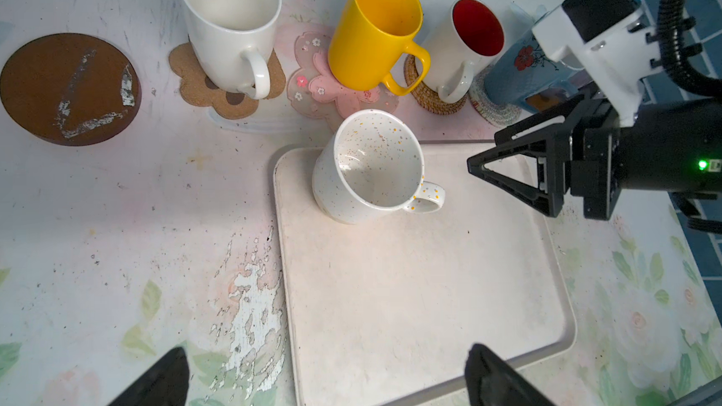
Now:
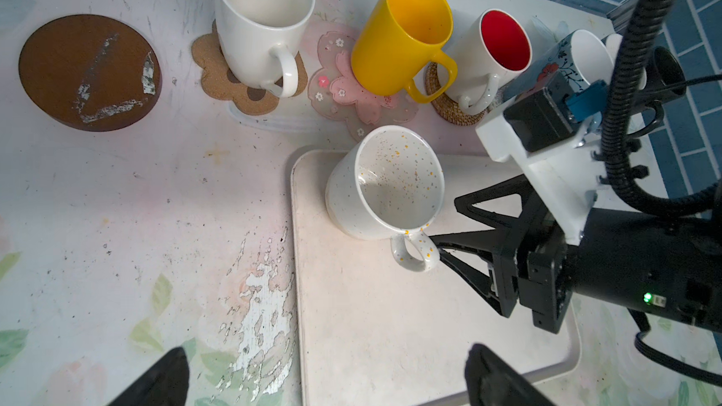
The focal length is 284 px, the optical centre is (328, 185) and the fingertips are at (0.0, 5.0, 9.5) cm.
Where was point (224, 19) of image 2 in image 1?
[195, 27]
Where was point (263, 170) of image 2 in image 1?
[246, 172]
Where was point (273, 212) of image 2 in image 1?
[258, 212]
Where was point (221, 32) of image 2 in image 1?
[193, 40]
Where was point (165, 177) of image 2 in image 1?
[149, 185]
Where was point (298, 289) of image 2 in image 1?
[286, 286]
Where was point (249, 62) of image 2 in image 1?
[224, 67]
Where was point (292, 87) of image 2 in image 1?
[265, 87]
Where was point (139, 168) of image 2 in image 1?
[123, 179]
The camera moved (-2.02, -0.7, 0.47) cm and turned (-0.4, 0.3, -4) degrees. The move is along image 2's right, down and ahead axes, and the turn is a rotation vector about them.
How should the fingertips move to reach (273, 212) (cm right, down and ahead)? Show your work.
Same point in image 1: (258, 212)
Lens distortion: small
Corrected for the turn = (258, 212) rotated by (0.4, -0.3, 4) degrees = (255, 205)
Shift in x = 255 - 273 = -18 px
Pixels from centre = 255 - 328 = -73 px
Depth = (focal length · move right - pixels from centre · move ahead) / shift = (284 · (-2.02) - (-73) · 0.47) / (-18) = (-573.68 - (-34.31)) / (-18) = -539.37 / (-18) = 30.0 cm
Right of the camera ≈ -5.8 cm
Down from the camera ≈ 2.7 cm
Offset = (right, down, depth) - fingertips = (-5.8, 2.7, 30.0) - (0.0, 5.0, 9.5) = (-5.8, -2.3, 20.5) cm
Between the fingers? no
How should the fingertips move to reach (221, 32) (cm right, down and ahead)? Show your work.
Same point in image 1: (193, 40)
Lens distortion: small
Corrected for the turn = (193, 40) rotated by (0.4, -0.3, 4) degrees = (201, 28)
Shift in x = 201 - 221 = -20 px
Pixels from centre = 201 - 328 = -127 px
Depth = (focal length · move right - pixels from centre · move ahead) / shift = (284 · (-2.02) - (-127) · 0.47) / (-20) = (-573.68 - (-59.69)) / (-20) = -513.99 / (-20) = 25.7 cm
Right of the camera ≈ -9.7 cm
Down from the camera ≈ -13.0 cm
Offset = (right, down, depth) - fingertips = (-9.7, -13.0, 25.7) - (0.0, 5.0, 9.5) = (-9.7, -18.0, 16.2) cm
Between the fingers? no
